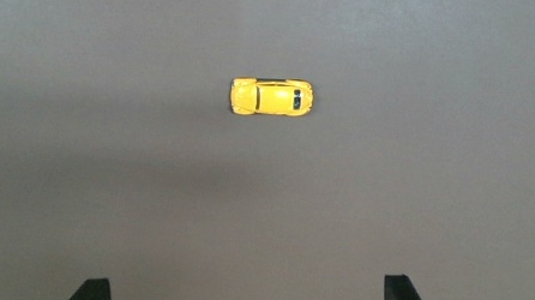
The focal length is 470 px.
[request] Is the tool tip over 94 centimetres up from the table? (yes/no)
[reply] no
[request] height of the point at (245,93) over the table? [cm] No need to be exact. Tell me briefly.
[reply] The point at (245,93) is 3 centimetres above the table.
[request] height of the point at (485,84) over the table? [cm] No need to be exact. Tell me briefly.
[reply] Measured up from the table, the point at (485,84) is at 0 centimetres.
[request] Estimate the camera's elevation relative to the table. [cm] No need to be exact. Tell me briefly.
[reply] The lens's height over the table is 61 centimetres.
